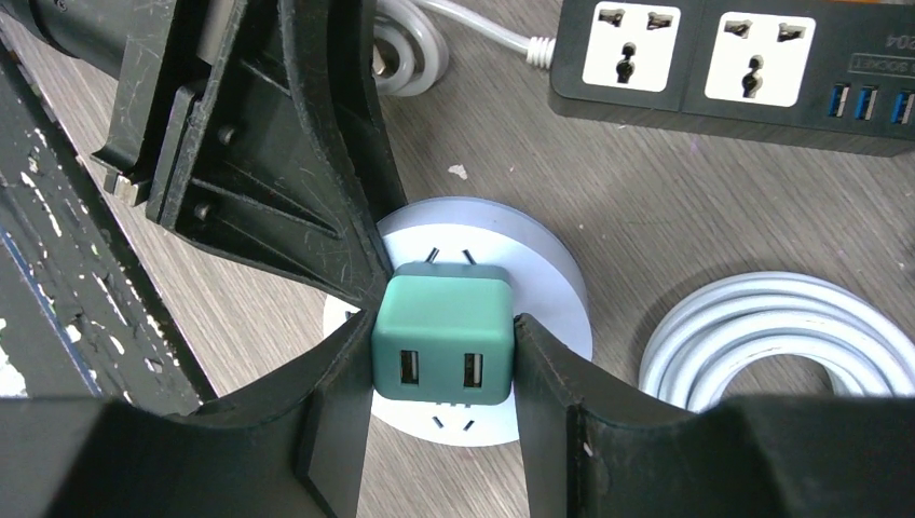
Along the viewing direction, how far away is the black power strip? Roughly 0.182 m
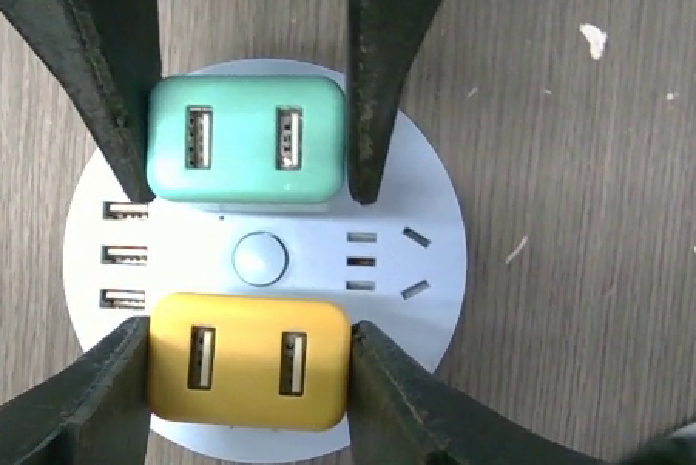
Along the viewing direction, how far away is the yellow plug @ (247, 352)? Roughly 0.129 m
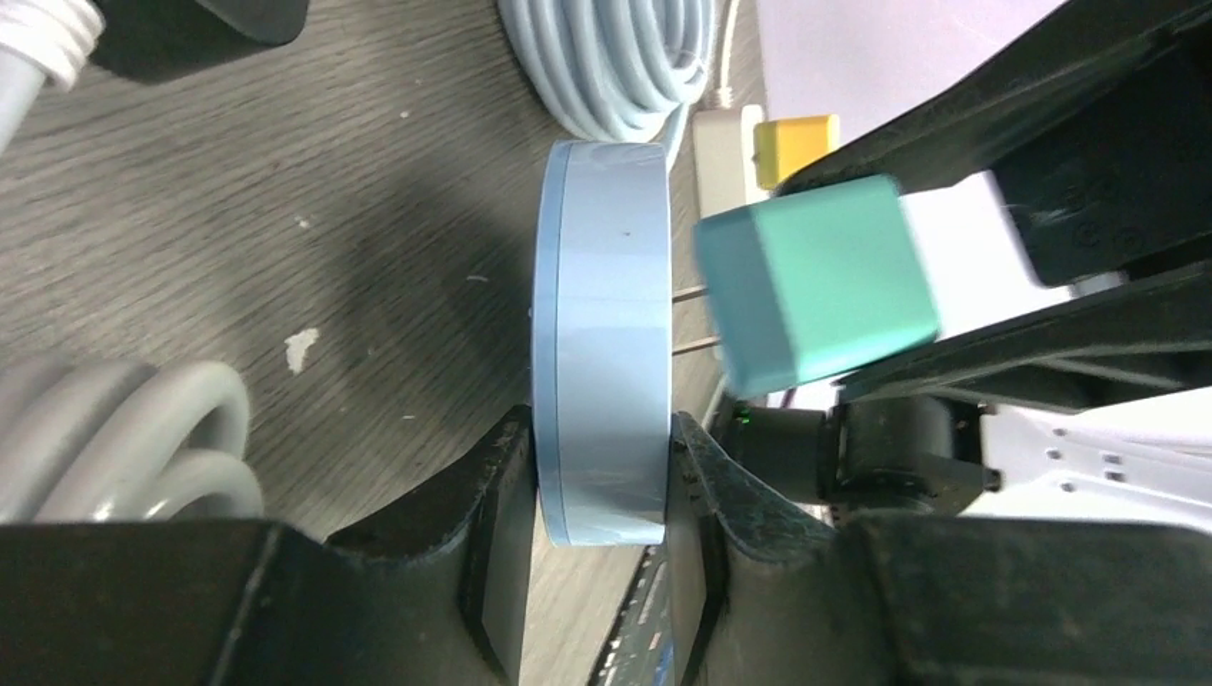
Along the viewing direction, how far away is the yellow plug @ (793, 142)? Roughly 0.366 m
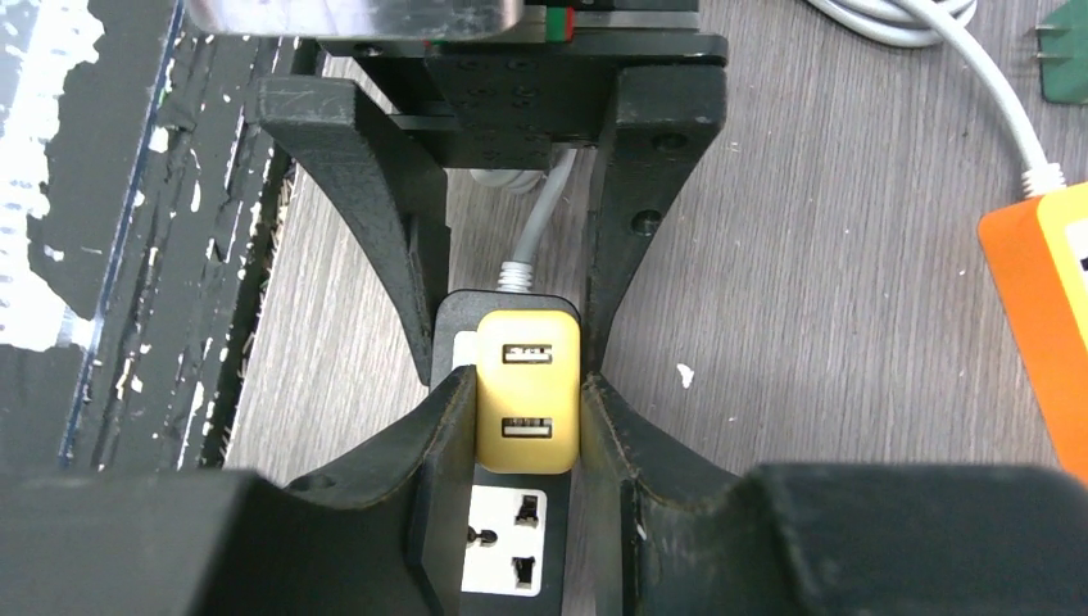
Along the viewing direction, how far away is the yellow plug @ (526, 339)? Roughly 0.136 m
